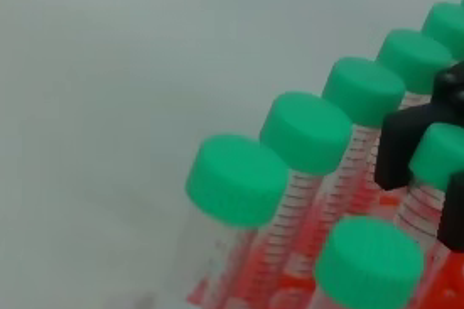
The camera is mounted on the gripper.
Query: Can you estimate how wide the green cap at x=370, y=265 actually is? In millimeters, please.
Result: Maybe 19 millimeters.
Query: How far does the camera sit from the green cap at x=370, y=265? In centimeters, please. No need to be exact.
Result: It's about 20 centimeters away.
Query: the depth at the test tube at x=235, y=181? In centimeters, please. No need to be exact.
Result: The camera is 21 centimeters from the test tube at x=235, y=181.
